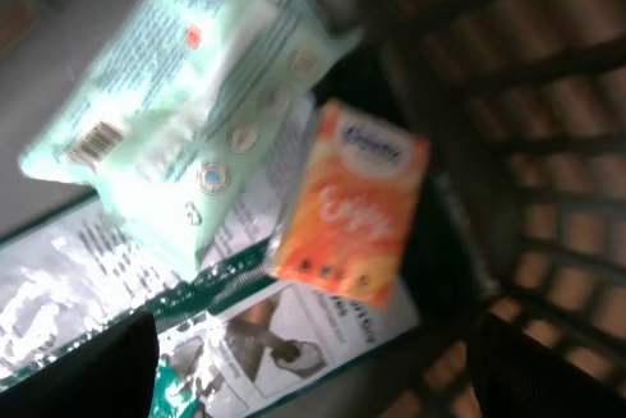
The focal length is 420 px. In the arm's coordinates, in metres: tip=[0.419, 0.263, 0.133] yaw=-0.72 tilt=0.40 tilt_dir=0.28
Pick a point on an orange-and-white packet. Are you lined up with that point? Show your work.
Orange-and-white packet: at (339, 253)
Spot straight below the gripper: (268, 255)
Gap right in the picture: about 0.028 m
Gap up in the picture: about 0.000 m
Picture right, in the arm's axes = (cos(yaw), sin(yaw)) = (cos(-0.72), sin(-0.72)) = (0.752, -0.659)
Picture up, in the arm's axes = (-sin(yaw), cos(yaw)) = (0.659, 0.752)
Move = gap right * picture right + gap up * picture up = 0.028 * (0.752, -0.659) + 0.000 * (0.659, 0.752) = (0.021, -0.018) m
Target = tip + move = (0.419, 0.263) + (0.021, -0.018) = (0.440, 0.245) m
Length of the move = sqrt(0.021^2 + (-0.018)^2) = 0.028 m
Lined up (within 0.02 m)? 0.028 >= 0.02, so no
